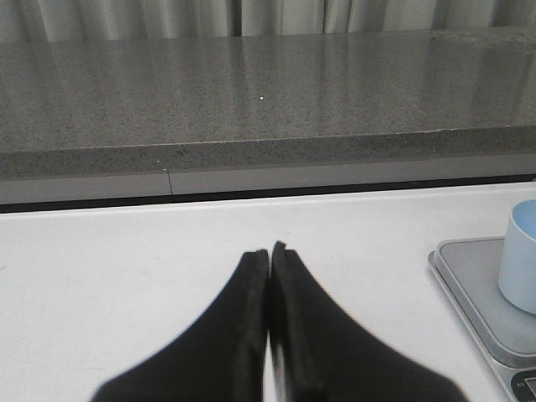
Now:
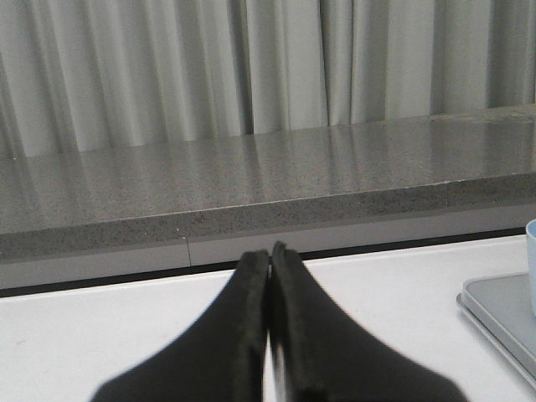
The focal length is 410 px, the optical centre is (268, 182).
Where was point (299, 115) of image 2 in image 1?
[292, 19]
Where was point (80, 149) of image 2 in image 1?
[50, 38]
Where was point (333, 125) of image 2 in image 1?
[328, 32]
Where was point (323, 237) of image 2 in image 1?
[307, 176]
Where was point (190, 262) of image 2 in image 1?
[171, 191]
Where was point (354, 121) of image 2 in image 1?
[351, 30]
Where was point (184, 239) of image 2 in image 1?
[165, 170]
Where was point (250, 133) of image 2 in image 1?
[238, 35]
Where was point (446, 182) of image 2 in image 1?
[438, 130]
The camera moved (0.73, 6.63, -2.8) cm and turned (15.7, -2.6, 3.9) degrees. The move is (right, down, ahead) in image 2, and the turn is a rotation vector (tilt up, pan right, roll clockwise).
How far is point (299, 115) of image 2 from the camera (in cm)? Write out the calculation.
Match in image 1: (292, 19)
Lens distortion: small
With the camera's turn undone = (292, 19) rotated by (-15.7, 2.6, -3.9) degrees = (302, 137)
Shift in y = 137 - 115 = 22 px
Pixels from centre = 137 - 182 = -45 px
Depth = (focal length * move down - pixels from centre * move ahead) / shift = (410 * 6.63 - (-45) * (-2.8)) / 22 = (2718.3 - 126) / 22 = 2592.3 / 22 = 117.8 cm
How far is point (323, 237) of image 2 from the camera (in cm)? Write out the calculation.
Match in image 1: (307, 176)
Lens distortion: small
With the camera's turn undone = (307, 176) rotated by (-15.7, 2.6, -3.9) degrees = (331, 288)
Shift in y = 288 - 237 = 51 px
Pixels from centre = 288 - 182 = 106 px
Depth = (focal length * move down - pixels from centre * move ahead) / shift = (410 * 6.63 - 106 * (-2.8)) / 51 = (2718.3 - (-296.8)) / 51 = 3015.1 / 51 = 59.1 cm
